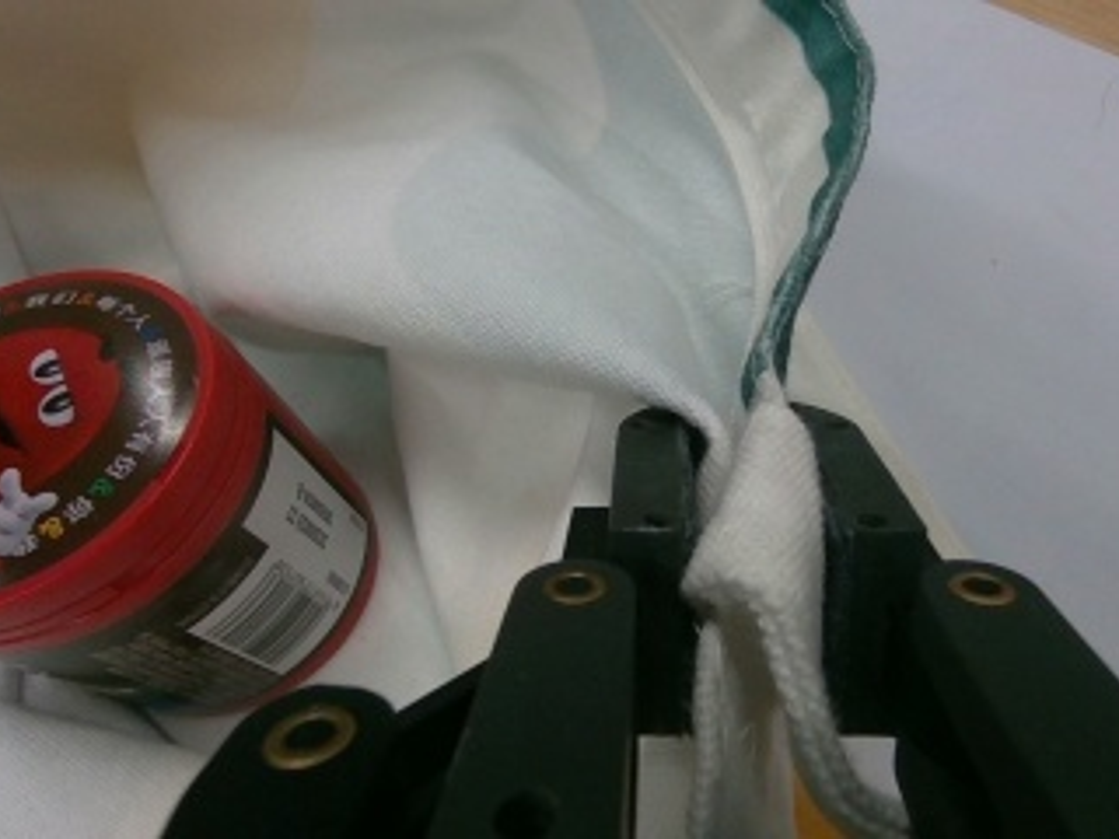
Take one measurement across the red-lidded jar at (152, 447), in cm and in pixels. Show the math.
Actual span ≈ 8.0 cm
Edges: (152, 281), (152, 704)
Span in the image = 704 - 281 = 423 px
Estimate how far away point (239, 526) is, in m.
0.127
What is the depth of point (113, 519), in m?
0.109
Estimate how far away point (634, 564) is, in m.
0.080
